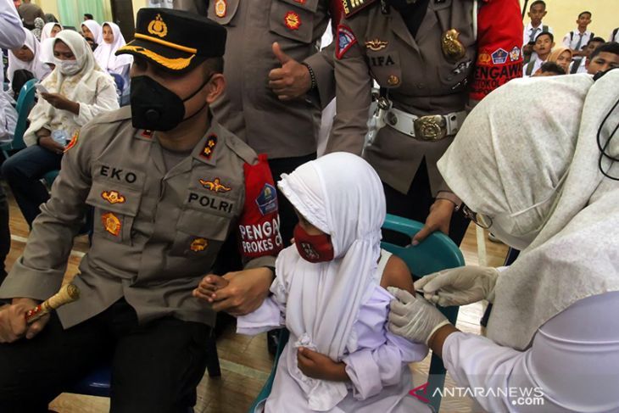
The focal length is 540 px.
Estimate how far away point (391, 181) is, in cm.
142.8
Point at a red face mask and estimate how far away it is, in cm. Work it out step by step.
Pixel: (313, 246)
Edge pixels: (293, 233), (332, 258)
Span in the image = √((332 - 293)² + (258 - 233)²) = 46 px
True span ≈ 9.0 cm
Depth = focal length × true span / span in the image = 540 × 9.0 / 46 = 105.7 cm
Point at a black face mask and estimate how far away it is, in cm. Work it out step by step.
Pixel: (158, 105)
Edge pixels: (131, 99), (199, 112)
Span in the image = √((199 - 131)² + (112 - 99)²) = 69 px
True span ≈ 14.8 cm
Depth = focal length × true span / span in the image = 540 × 14.8 / 69 = 115.8 cm
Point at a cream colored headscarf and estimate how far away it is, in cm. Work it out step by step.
Pixel: (543, 192)
Edge pixels: (530, 342), (543, 80)
Span in the image = √((543 - 530)² + (342 - 80)²) = 262 px
True span ≈ 40.0 cm
Depth = focal length × true span / span in the image = 540 × 40.0 / 262 = 82.4 cm
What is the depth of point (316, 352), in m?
1.080
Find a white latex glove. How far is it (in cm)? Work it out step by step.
Pixel: (459, 285)
Edge pixels: (415, 290), (496, 281)
Span in the image = √((496 - 415)² + (290 - 281)²) = 81 px
True span ≈ 17.0 cm
Depth = focal length × true span / span in the image = 540 × 17.0 / 81 = 113.3 cm
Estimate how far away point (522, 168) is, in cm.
84.7
